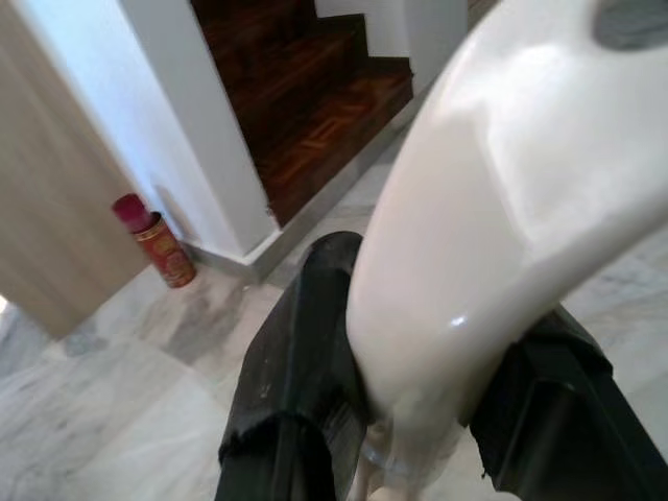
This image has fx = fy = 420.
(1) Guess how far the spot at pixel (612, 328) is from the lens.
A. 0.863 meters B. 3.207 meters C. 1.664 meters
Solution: A
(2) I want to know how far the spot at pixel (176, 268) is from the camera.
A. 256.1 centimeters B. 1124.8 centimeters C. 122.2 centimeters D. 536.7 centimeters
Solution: C
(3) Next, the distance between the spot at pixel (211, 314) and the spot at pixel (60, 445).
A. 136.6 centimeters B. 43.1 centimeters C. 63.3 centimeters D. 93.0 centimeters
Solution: B
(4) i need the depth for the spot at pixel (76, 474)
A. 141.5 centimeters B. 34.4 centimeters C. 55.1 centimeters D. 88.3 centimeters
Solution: D
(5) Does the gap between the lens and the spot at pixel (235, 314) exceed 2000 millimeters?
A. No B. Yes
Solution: A
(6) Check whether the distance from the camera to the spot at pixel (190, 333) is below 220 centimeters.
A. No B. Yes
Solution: B
